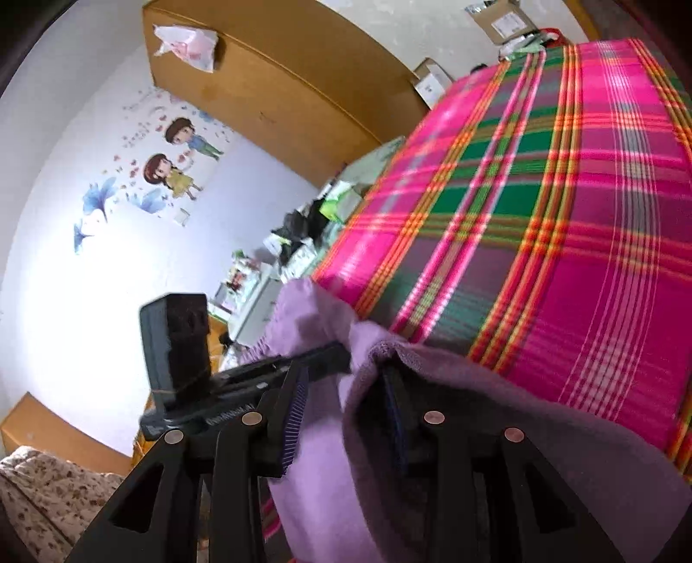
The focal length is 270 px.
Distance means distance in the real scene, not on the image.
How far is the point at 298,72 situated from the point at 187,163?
3.228 feet

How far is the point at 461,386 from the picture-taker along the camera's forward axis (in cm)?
11.6

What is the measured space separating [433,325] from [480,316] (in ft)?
0.118

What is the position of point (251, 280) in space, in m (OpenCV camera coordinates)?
(-0.469, -0.087, 1.285)

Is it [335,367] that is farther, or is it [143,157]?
[143,157]

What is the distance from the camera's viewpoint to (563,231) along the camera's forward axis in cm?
11.9

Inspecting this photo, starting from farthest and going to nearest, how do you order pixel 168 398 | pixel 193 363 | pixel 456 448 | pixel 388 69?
pixel 388 69 → pixel 193 363 → pixel 168 398 → pixel 456 448

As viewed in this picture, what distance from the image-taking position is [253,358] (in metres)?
0.329

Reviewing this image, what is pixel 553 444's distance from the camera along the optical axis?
0.078 m

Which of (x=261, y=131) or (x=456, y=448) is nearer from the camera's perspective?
(x=456, y=448)

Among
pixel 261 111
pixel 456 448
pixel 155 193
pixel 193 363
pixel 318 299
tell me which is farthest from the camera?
pixel 155 193

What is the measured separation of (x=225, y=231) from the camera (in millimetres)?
1529

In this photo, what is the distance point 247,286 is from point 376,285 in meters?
1.165

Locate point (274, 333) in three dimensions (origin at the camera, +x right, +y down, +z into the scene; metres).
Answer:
(-0.086, 0.043, 0.319)

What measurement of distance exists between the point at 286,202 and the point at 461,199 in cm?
162.9

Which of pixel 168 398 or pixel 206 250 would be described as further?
pixel 206 250

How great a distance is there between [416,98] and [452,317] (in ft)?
4.435

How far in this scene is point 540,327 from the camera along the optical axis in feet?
0.367

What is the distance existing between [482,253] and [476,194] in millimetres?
67

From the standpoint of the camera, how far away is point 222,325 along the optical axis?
144.0 centimetres

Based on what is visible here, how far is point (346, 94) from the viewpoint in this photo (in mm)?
873

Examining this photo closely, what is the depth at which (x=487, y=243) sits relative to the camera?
0.554ft

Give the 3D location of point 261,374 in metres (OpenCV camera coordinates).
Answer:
(-0.075, 0.068, 0.225)
